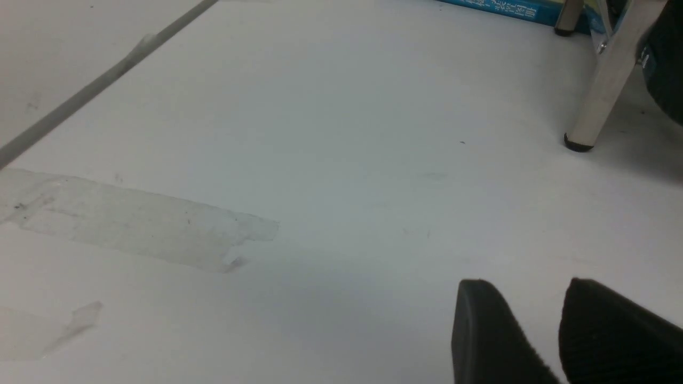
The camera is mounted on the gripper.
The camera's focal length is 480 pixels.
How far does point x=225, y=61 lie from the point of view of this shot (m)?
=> The camera is separated from point x=225, y=61 by 0.434 meters.
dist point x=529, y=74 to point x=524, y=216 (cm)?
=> The distance of point x=529, y=74 from point x=524, y=216 is about 20.0 centimeters.
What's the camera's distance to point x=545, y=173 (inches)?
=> Point x=545, y=173 has a depth from the camera of 13.8 inches.
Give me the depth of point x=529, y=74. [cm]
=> Point x=529, y=74 has a depth from the camera of 45.8 centimeters.
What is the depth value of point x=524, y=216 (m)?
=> The estimated depth of point x=524, y=216 from the camera is 0.316 meters.
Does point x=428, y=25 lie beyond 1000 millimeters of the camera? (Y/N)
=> N
